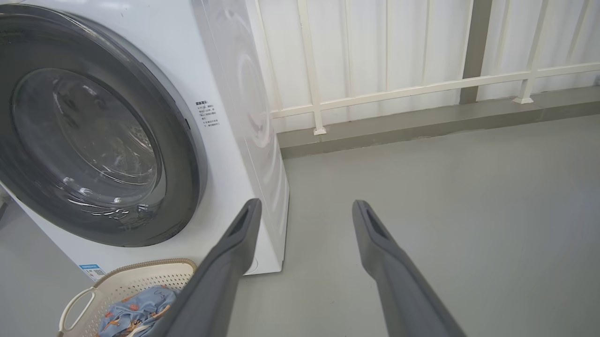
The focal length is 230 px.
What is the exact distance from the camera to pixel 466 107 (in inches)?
45.81

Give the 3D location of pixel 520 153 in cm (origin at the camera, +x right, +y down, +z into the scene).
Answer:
(83.6, -5.4, 84.0)

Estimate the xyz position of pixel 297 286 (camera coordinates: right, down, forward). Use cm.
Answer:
(-0.4, 29.7, 57.2)

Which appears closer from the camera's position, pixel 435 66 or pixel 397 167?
pixel 397 167

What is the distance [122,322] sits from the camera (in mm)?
479

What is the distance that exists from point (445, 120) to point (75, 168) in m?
1.367

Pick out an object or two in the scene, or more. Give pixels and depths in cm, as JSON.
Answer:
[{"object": "white railing", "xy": [398, 93], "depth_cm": 113.6}, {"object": "low grey kerb", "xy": [422, 127], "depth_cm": 111.0}, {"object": "grey post", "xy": [477, 42], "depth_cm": 104.0}, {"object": "white ribbed wall", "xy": [365, 47], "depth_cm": 109.4}]

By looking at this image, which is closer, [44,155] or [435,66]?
[44,155]

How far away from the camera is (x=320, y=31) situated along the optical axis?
1068 millimetres

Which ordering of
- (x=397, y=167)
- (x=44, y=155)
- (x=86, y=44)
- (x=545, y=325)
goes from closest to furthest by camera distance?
(x=86, y=44), (x=545, y=325), (x=44, y=155), (x=397, y=167)

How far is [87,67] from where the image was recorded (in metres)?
0.346

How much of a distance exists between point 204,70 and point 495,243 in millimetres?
748

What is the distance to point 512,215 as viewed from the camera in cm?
61.1

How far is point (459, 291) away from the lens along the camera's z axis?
1.561ft

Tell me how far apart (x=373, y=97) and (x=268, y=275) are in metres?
0.955

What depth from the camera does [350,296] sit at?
522mm

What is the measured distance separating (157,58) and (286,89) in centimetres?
88.4

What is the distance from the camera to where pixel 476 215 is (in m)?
0.642
